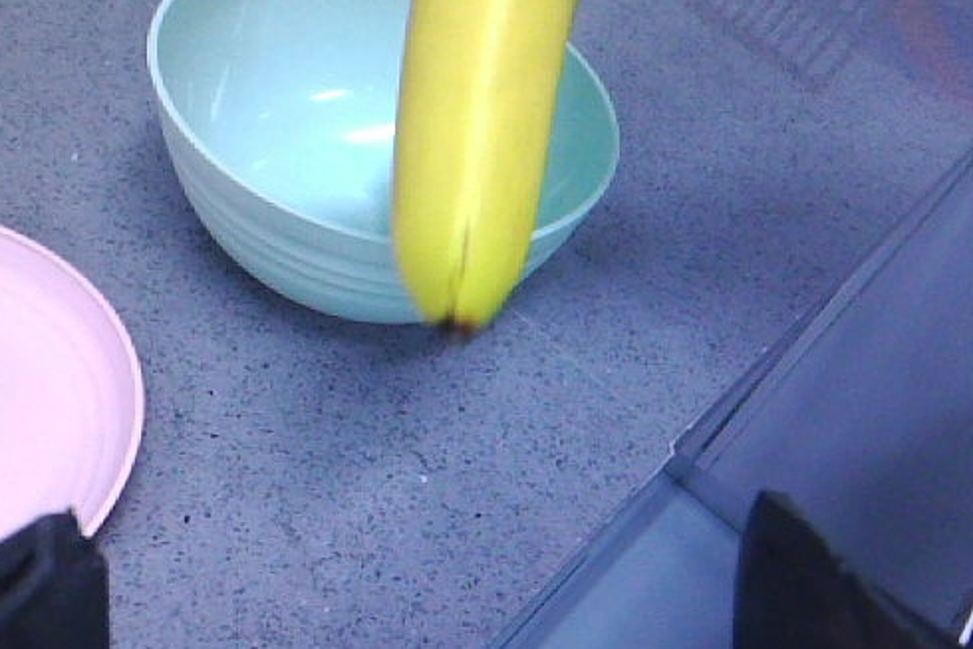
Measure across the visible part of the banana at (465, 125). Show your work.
Actual span ≈ 3.9 cm
Opposite edges: (398, 112), (548, 143)
Span in the image = √((548 - 398)² + (143 - 112)²) = 153 px
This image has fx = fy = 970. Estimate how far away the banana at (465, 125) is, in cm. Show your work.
Depth = focal length × actual span / span in the image = 970 × 3.9 / 153 = 24.7 cm
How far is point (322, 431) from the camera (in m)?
0.406
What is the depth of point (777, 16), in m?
0.736
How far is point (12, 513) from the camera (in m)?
0.348
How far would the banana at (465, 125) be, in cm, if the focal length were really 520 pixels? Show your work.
Depth = focal length × actual span / span in the image = 520 × 3.9 / 153 = 13.3 cm
